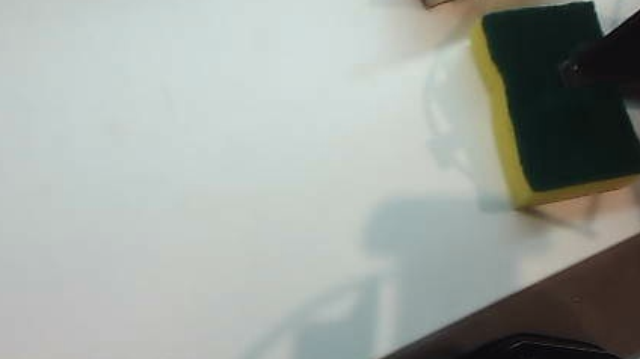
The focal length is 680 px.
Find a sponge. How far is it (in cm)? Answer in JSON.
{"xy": [568, 142], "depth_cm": 35.5}
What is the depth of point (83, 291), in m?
0.31
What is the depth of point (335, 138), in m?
0.36
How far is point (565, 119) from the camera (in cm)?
36.0
